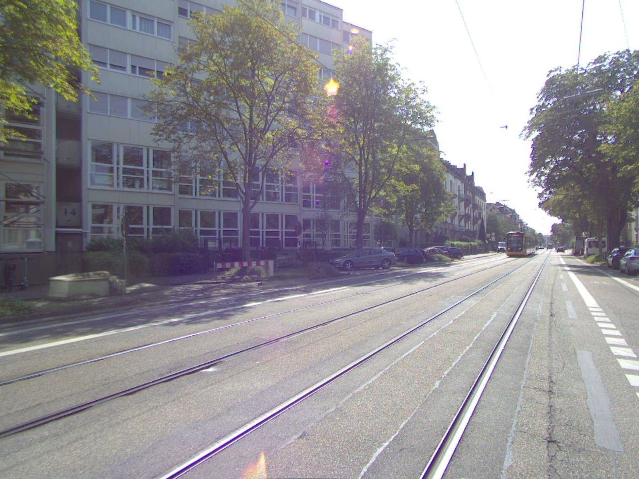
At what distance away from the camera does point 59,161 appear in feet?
79.0

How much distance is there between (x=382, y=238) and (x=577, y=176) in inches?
818

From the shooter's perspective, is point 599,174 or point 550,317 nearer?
point 550,317

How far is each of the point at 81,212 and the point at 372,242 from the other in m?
35.4

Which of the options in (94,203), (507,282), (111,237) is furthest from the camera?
(94,203)

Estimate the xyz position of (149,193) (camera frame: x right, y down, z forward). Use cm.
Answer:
(-1133, -293, 2575)

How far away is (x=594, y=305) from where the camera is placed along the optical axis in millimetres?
9245

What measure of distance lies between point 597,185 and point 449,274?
885 inches

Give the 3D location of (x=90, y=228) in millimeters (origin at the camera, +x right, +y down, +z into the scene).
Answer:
(-16982, -789, 28597)

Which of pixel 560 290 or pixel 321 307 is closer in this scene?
pixel 321 307

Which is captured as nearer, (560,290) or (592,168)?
(560,290)

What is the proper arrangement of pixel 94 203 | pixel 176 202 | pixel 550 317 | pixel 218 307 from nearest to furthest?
pixel 550 317 < pixel 218 307 < pixel 94 203 < pixel 176 202

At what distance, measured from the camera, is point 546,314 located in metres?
8.06

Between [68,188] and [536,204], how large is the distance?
76790mm

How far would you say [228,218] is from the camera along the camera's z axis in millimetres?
32853

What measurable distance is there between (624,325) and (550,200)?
201 ft

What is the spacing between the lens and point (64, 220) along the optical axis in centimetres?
2381

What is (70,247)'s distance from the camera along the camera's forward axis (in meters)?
24.0

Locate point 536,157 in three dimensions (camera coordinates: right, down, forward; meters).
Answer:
(17.02, -6.15, 31.45)

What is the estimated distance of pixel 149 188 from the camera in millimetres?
25816

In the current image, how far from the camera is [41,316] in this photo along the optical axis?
8.08 metres

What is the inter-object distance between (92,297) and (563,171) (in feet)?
131

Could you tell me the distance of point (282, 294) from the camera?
11.4 metres
